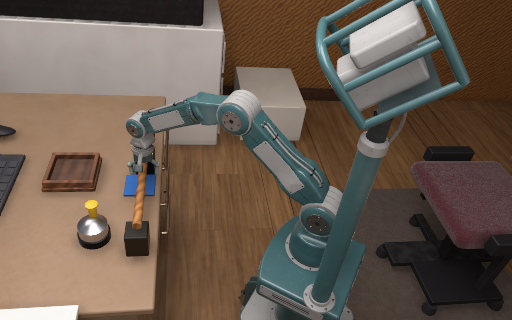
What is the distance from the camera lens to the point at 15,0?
2.22m

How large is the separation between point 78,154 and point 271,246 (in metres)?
0.83

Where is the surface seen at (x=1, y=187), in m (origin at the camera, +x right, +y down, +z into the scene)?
(-0.878, 0.095, 1.446)

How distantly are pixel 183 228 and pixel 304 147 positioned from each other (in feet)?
3.79

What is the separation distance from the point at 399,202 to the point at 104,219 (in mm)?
1997

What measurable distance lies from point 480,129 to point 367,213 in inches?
64.83

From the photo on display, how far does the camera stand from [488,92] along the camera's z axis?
390.7cm

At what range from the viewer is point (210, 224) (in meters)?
2.42

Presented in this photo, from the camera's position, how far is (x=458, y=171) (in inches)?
83.18

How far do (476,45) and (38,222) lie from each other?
3586 millimetres

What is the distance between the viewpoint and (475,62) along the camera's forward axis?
3.67 meters

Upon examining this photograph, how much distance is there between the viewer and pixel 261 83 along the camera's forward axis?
315.2 centimetres

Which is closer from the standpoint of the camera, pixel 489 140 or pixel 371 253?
pixel 371 253

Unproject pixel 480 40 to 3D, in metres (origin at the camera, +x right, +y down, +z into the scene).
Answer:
(1.894, -1.008, 3.536)

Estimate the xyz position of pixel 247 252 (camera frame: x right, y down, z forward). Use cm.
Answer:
(-4.7, 50.8, 230.0)

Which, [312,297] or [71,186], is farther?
[71,186]

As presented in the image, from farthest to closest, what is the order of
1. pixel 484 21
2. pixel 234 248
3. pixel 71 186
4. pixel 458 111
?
pixel 458 111 > pixel 484 21 > pixel 234 248 > pixel 71 186

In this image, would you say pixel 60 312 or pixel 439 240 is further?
pixel 439 240

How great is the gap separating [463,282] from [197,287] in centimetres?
138.2

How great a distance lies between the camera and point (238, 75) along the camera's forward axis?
3.21m

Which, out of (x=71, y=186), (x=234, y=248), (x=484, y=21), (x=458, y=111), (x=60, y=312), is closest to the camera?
(x=60, y=312)

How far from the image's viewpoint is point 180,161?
2.82 m

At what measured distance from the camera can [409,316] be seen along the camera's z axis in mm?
2096
